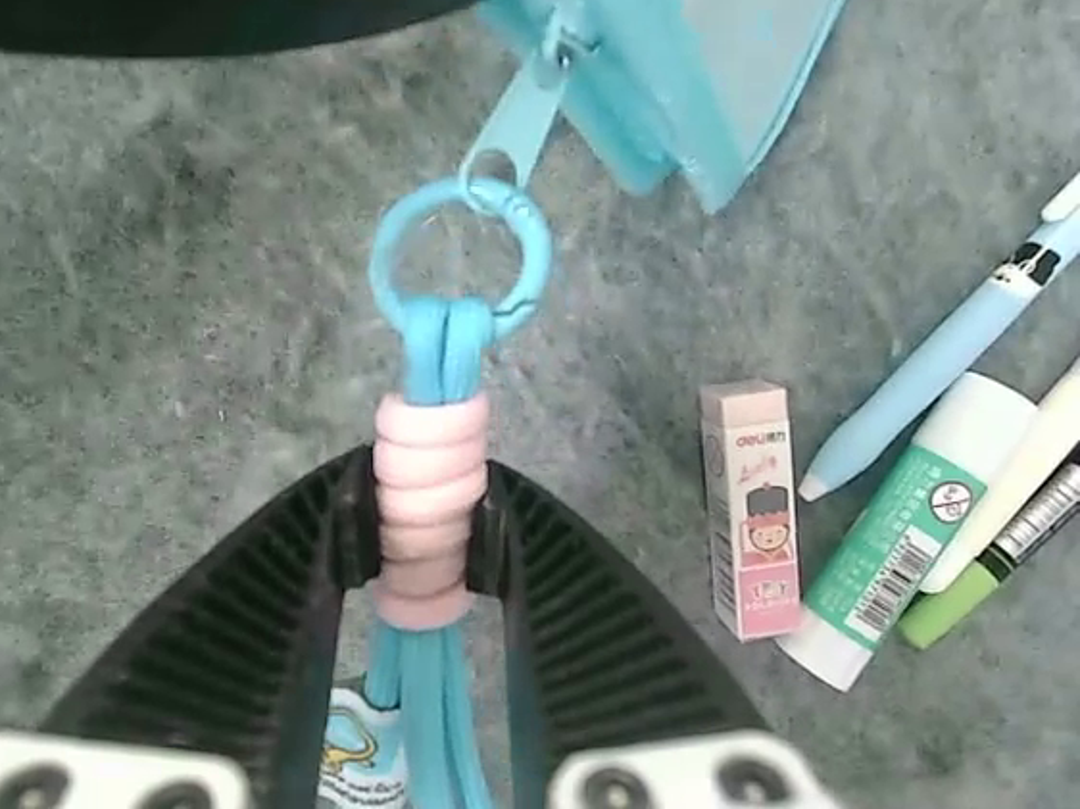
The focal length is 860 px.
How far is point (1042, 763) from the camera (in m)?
0.232
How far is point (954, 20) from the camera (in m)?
0.218
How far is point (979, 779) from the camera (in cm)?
23.0
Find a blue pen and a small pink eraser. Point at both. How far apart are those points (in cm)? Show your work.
Blue pen: at (992, 308), depth ≈ 21.7 cm
Small pink eraser: at (744, 416), depth ≈ 20.1 cm
Offset in the image plane ≈ 7.1 cm
Depth offset = 21.7 - 20.1 = 1.6 cm
Straight-line distance = sqrt(offset in the image plane^2 + depth offset^2) = sqrt(7.1^2 + 1.6^2) = 7.3 cm
